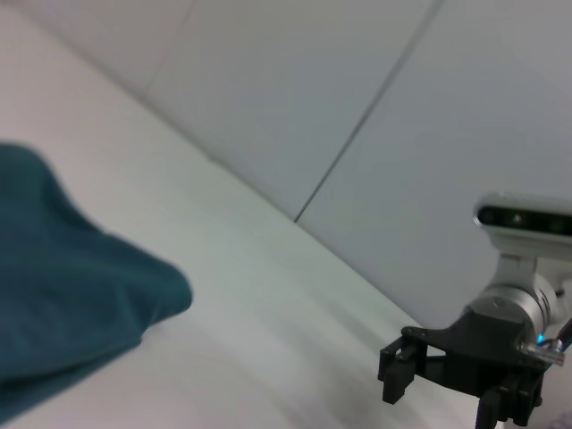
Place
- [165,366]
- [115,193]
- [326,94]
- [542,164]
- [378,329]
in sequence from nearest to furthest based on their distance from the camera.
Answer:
[165,366] < [115,193] < [378,329] < [542,164] < [326,94]

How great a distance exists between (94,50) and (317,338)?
0.805 m

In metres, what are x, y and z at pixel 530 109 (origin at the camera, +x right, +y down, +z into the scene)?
(0.361, -0.158, 0.794)

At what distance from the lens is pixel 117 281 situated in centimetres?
39.3

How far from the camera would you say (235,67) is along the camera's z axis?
0.974 metres

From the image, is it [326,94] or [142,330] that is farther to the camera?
[326,94]

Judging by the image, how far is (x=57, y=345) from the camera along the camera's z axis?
0.992 feet

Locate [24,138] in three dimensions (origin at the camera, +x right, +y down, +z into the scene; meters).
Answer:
(-0.254, -0.080, 0.546)

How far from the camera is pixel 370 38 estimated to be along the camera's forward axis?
2.917 ft

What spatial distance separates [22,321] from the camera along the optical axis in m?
0.303

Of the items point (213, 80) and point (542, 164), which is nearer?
point (542, 164)

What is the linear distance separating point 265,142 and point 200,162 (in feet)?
0.408

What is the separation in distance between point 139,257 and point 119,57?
727mm

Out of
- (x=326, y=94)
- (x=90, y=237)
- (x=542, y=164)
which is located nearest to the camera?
(x=90, y=237)

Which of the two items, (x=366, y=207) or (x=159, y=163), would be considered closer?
(x=159, y=163)

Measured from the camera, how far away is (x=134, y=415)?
0.296 metres

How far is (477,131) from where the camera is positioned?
81.9cm

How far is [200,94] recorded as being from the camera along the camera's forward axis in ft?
3.274

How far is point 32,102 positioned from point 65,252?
1.164 ft

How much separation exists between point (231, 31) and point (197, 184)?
0.356m

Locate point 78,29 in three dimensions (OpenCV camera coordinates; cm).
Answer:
(-39.8, -37.5, 108.5)

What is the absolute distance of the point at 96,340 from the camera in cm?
32.5

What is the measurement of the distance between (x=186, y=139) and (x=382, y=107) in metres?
0.352
